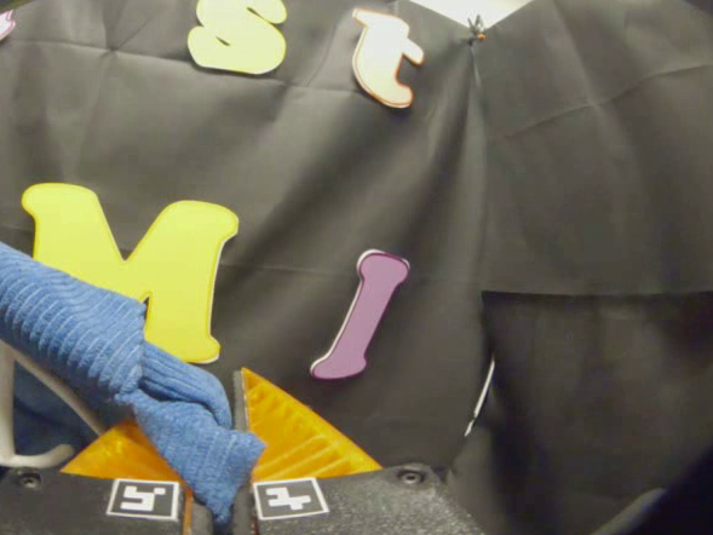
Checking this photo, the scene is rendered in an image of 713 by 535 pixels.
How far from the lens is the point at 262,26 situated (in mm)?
608

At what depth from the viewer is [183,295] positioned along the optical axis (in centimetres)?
56.3

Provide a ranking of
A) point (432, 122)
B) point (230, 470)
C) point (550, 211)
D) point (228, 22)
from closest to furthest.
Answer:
1. point (230, 470)
2. point (228, 22)
3. point (550, 211)
4. point (432, 122)

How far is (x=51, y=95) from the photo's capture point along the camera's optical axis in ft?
1.39

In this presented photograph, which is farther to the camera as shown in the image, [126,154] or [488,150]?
[488,150]

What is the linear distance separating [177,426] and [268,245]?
21.92 inches

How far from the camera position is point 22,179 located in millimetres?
420

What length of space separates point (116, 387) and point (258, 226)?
545 mm

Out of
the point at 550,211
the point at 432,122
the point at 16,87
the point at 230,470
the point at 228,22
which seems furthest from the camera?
the point at 432,122

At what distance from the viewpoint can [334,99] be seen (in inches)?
26.86

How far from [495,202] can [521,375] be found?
430 millimetres

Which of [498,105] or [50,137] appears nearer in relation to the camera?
[50,137]

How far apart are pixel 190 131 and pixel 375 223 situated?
1.271 feet

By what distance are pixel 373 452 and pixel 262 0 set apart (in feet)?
3.66

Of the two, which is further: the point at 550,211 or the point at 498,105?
the point at 498,105

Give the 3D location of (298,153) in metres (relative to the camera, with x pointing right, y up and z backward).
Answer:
(-0.095, 0.225, -0.645)

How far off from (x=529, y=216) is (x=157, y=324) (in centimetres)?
74.7

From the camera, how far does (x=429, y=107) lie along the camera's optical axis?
817mm

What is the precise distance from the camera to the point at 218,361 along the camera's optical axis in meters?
0.60

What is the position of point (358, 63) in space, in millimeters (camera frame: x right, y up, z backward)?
(37, 470, -710)

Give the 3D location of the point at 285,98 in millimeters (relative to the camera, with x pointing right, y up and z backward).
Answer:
(-113, 348, -638)

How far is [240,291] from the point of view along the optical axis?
613 millimetres

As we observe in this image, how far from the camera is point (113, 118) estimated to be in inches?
19.10
